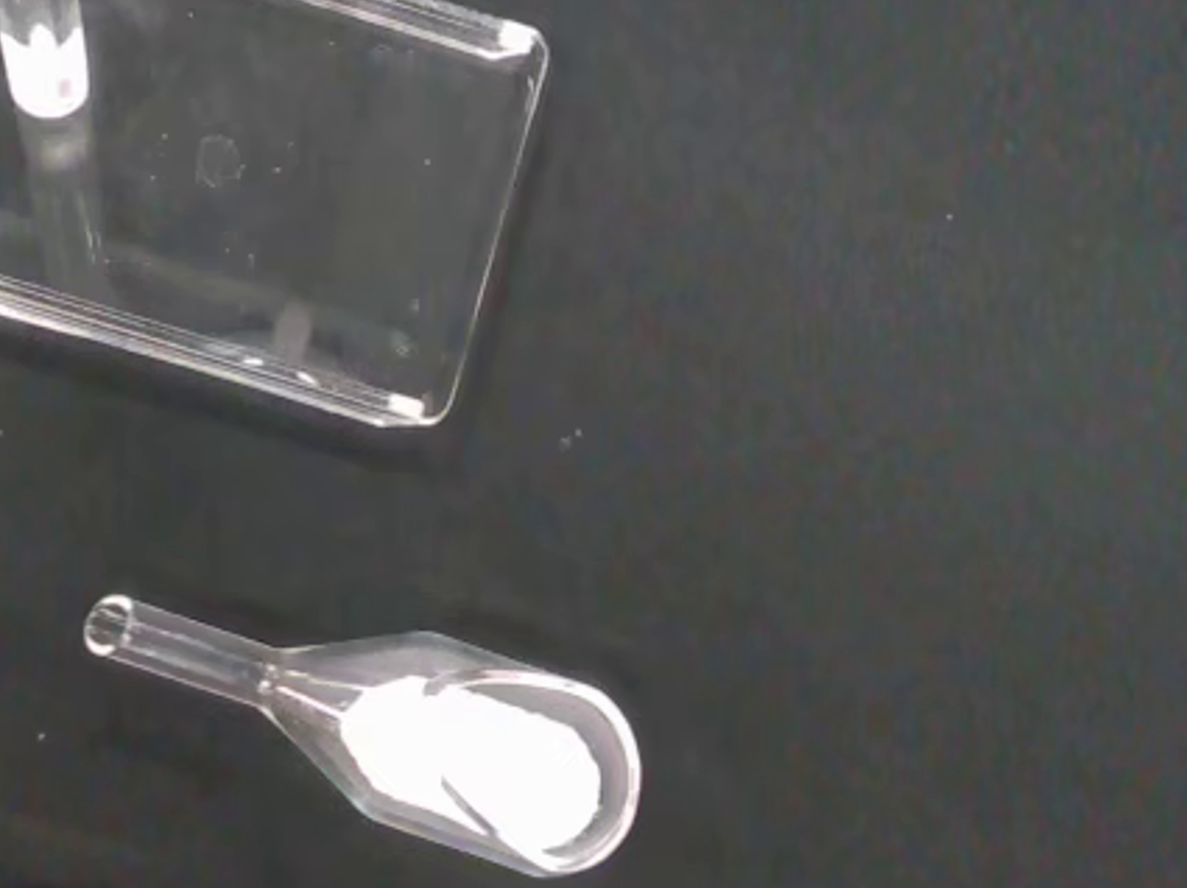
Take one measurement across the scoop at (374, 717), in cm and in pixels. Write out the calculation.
Physical span ≈ 10.9 cm
Opposite edges: (87, 619), (634, 806)
Apparent span = √((634 − 87)² + (806 − 619)²) = 578 px
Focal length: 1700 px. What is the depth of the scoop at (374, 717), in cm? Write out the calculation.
Depth = focal length × physical span ÷ apparent span = 1700 × 10.9 ÷ 578 = 32.1 cm
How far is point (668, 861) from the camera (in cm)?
32.8
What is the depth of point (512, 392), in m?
0.36
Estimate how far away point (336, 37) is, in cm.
37.9
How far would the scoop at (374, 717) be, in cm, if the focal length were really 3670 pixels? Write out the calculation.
Depth = focal length × physical span ÷ apparent span = 3670 × 10.9 ÷ 578 = 69.2 cm
